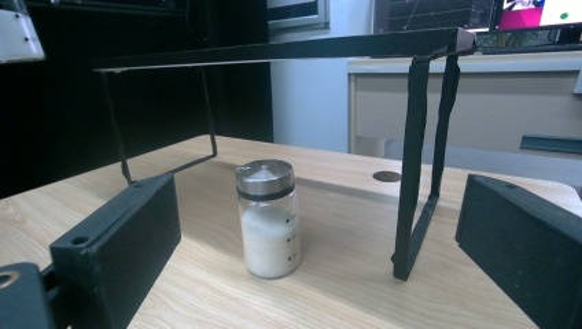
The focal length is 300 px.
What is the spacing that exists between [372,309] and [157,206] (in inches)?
10.70

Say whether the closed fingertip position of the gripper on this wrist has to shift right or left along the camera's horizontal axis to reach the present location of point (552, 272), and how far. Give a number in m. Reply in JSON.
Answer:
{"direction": "right", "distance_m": 0.051}

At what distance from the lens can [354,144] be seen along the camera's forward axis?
1.976m

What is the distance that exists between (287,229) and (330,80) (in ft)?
5.448

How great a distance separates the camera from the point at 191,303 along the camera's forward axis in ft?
1.020

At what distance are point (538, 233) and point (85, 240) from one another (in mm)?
102

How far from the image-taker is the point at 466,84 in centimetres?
151.0

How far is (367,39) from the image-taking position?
250 millimetres

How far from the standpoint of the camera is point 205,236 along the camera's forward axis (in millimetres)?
431

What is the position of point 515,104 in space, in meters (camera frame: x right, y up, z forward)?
(1.077, 0.286, 1.421)

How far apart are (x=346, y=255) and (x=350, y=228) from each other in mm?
64

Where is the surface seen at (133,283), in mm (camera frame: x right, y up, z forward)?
(-38, -29, 72)

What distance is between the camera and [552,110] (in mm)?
1349

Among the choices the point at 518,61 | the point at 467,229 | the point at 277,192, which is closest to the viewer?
the point at 467,229

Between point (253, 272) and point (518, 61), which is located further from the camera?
point (518, 61)

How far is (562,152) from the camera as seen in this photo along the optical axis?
1383 millimetres

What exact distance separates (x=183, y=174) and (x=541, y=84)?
1.579 m

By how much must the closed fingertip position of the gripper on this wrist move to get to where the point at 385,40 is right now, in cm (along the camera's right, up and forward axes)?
(6.8, 10.8, 13.1)

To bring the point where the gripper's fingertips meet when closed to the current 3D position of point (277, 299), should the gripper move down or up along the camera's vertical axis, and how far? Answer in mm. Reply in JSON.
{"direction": "down", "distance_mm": 135}

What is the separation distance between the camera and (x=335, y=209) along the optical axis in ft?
1.599

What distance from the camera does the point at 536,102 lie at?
1373 millimetres

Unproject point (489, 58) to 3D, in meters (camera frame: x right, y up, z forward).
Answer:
(0.951, 0.509, 1.420)

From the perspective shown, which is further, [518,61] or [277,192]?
[518,61]

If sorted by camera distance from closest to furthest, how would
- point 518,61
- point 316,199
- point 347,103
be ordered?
point 316,199 → point 518,61 → point 347,103

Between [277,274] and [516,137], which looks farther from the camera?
[516,137]

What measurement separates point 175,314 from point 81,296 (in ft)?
0.909

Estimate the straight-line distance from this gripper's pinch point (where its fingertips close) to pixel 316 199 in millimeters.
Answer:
415
